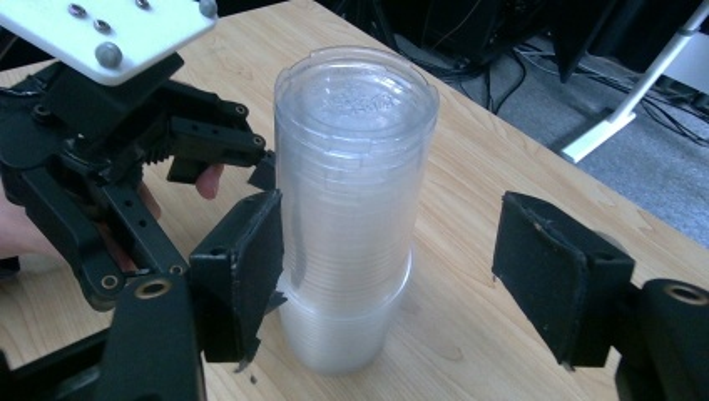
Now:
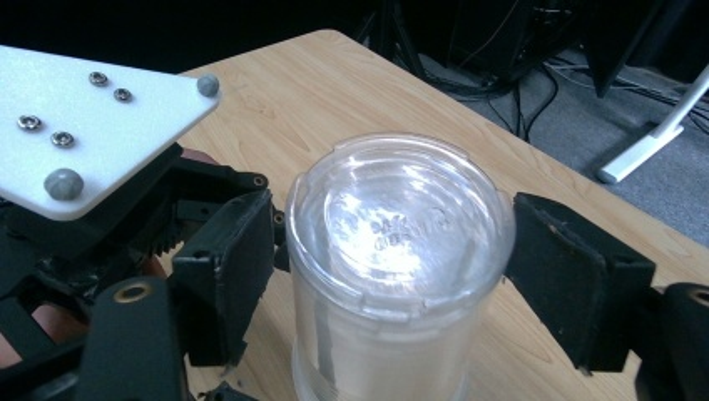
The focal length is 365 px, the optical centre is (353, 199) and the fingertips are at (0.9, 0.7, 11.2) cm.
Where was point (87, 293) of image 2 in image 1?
[102, 173]
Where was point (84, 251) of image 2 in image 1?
[105, 130]
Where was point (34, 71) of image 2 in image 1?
out of view
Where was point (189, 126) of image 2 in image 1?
[193, 37]
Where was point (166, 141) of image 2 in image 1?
[176, 42]
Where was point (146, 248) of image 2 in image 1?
[147, 149]
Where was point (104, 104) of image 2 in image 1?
[129, 7]
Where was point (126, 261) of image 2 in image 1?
[132, 155]
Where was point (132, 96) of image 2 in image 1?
[150, 5]
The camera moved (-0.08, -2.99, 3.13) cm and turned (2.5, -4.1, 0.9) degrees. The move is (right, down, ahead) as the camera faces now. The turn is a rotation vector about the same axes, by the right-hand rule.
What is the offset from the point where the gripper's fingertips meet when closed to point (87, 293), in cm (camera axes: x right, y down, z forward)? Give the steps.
Same point in image 1: (102, 173)
Lens distortion: small
With the camera's turn undone = (102, 173) rotated by (-2.5, 4.1, -0.9) degrees = (139, 193)
Disparity in y = 193 - 293 = -100 px
Pixels from centre = 193 - 199 = -6 px
Depth = (focal length * move down - pixels from centre * move ahead) / disparity = (365 * (-2.99) - (-6) * 3.13) / (-100) = (-1091.35 - (-18.78)) / (-100) = -1072.57 / (-100) = 10.7 cm
Right of the camera = (x - centre x) * depth / focal length = (87 - 353) * 10.7 / 365 = -7.8 cm
Down from the camera = (y - centre y) * depth / focal length = (293 - 199) * 10.7 / 365 = 2.8 cm
From the fingertips = (right, down, depth) - fingertips = (-7.8, 2.8, 10.7) - (0.9, 0.7, 11.2) = (-8.7, 2.1, -0.5) cm
Is that point where the fingertips would close? no
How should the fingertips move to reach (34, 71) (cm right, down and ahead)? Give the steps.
Same point in image 1: out of view, so can't triangulate
Depth by eye ~ 9.3 cm
Right of the camera = (x - centre x) * depth / focal length = (34 - 353) * 9.3 / 365 = -8.1 cm
Down from the camera = (y - centre y) * depth / focal length = (71 - 199) * 9.3 / 365 = -3.3 cm
From the fingertips = (right, down, depth) - fingertips = (-8.1, -3.3, 9.3) - (0.9, 0.7, 11.2) = (-9.0, -4.0, -1.9) cm
Is that point where the fingertips would close? no
